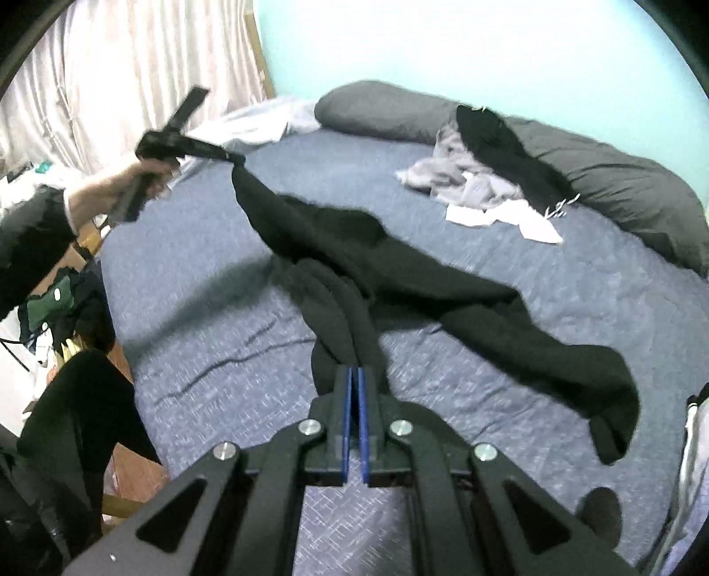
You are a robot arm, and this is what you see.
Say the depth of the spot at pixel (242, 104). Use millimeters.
1537 millimeters
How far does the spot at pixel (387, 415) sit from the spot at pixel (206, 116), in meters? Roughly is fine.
2.18 meters
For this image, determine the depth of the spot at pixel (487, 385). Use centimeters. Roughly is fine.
33 centimeters
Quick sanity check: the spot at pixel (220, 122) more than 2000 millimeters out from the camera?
no
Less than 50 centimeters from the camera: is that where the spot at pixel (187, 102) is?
yes
